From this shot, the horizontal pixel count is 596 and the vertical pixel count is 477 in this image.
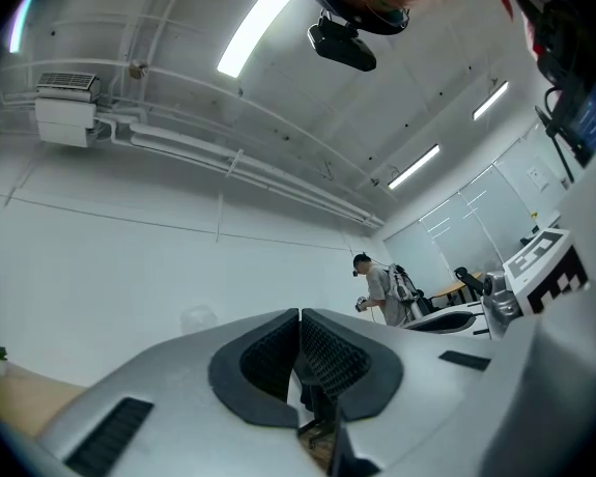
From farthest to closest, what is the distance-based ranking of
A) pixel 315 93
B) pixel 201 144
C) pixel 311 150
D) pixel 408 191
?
1. pixel 408 191
2. pixel 311 150
3. pixel 315 93
4. pixel 201 144

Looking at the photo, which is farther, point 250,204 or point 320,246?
point 320,246

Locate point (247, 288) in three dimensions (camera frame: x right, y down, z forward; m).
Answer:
(-0.489, 0.490, 1.449)

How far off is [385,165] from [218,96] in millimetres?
3329

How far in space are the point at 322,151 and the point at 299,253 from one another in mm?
2035

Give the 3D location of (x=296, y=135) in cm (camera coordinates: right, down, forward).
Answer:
(-1.4, -176.0, 238.0)

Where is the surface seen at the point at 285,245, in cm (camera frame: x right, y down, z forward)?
(-16.4, 9.0, 206.7)

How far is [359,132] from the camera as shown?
96.55 inches

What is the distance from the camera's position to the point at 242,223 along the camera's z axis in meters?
1.809

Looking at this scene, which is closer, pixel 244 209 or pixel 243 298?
pixel 243 298

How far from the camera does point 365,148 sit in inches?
109.51

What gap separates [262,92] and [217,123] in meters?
0.862

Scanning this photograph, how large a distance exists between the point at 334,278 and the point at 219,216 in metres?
1.802

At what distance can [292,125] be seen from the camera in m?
1.510

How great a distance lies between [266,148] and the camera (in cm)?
198.0

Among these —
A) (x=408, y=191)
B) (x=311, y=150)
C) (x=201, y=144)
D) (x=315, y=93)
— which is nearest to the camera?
(x=201, y=144)

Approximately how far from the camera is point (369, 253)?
11.790 ft

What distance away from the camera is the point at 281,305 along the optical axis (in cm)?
157.7

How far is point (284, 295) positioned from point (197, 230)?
3.716 ft

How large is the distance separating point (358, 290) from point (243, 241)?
2037mm

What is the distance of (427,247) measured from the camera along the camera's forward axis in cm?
302.6

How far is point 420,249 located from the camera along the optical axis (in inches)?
124.14
